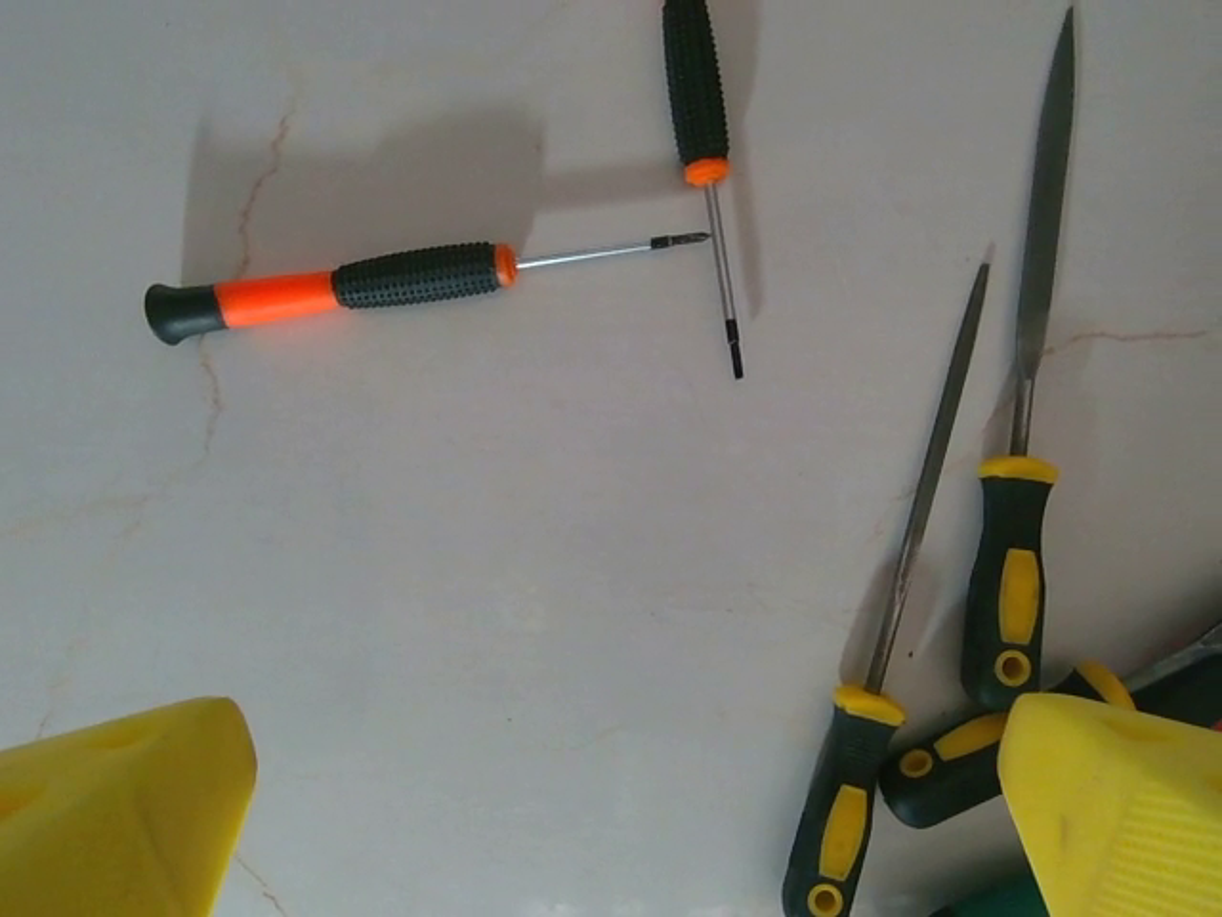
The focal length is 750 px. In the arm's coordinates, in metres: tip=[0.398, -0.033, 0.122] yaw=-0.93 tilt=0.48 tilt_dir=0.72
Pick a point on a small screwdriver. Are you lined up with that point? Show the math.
Small screwdriver: pixel (447, 272)
Where the gripper would land: (639, 601)
Error right in the image: about -0.047 m
Error up in the image: about 0.084 m
Image right, in the arm's axes = (cos(yaw), sin(yaw)) = (cos(-0.93), sin(-0.93)) = (0.598, -0.802)
Image up, in the arm's axes = (-sin(yaw), cos(yaw)) = (0.802, 0.598)
Move = error right * image right + error up * image up = -0.047 * (0.598, -0.802) + 0.084 * (0.802, 0.598) = (0.039, 0.088) m
New position = tip + move = (0.398, -0.033) + (0.039, 0.088) = (0.437, 0.055) m
Length of the move = sqrt(0.039^2 + 0.088^2) = 0.096 m
Lined up (within 0.02 m)? 0.096 >= 0.02, so no
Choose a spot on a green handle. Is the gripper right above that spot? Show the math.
Green handle: pixel (1003, 629)
Where the gripper would land: (639, 601)
Error right in the image: about 0.086 m
Error up in the image: about -0.004 m
Image right, in the arm's axes = (cos(yaw), sin(yaw)) = (cos(-0.93), sin(-0.93)) = (0.598, -0.802)
Image up, in the arm's axes = (-sin(yaw), cos(yaw)) = (0.802, 0.598)
Move = error right * image right + error up * image up = 0.086 * (0.598, -0.802) + (-0.004) * (0.802, 0.598) = (0.048, -0.071) m
New position = tip + move = (0.398, -0.033) + (0.048, -0.071) = (0.446, -0.104) m
Length of the move = sqrt(0.048^2 + (-0.071)^2) = 0.086 m
Lined up (within 0.02 m)? 0.086 >= 0.02, so no
